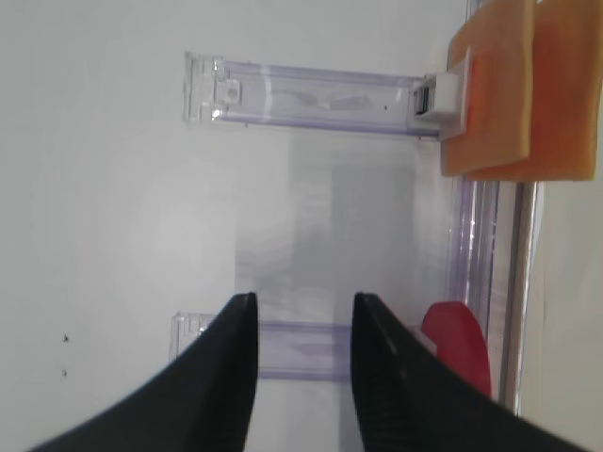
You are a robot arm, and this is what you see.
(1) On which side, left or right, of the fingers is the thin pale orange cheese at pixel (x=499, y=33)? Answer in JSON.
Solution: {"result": "right"}
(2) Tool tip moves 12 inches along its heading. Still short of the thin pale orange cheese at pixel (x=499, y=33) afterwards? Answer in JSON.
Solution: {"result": false}
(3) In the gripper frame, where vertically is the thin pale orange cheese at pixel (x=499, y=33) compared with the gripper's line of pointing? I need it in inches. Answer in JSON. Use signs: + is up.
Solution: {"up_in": 2.6}
